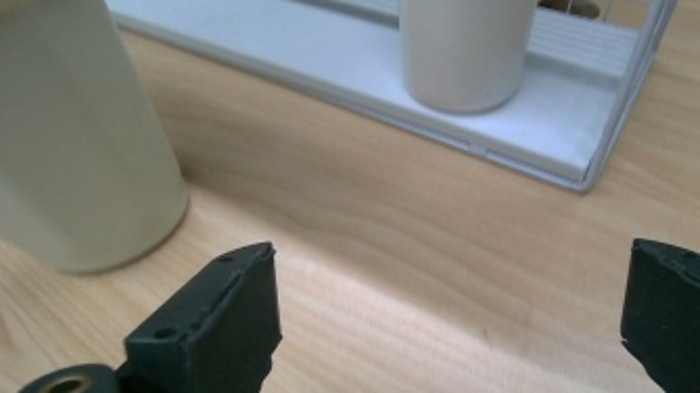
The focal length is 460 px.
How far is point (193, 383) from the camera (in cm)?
6.3
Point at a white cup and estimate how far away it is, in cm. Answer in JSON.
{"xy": [467, 17], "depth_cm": 20.0}
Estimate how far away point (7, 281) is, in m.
0.193
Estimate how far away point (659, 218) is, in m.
0.217
